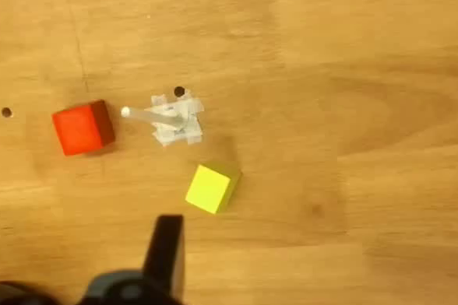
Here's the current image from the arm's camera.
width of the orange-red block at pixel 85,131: 5 cm.
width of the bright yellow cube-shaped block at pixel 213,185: 3 cm.
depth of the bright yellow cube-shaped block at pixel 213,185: 46 cm.
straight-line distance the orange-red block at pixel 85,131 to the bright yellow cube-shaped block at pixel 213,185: 11 cm.
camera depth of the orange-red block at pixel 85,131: 47 cm.
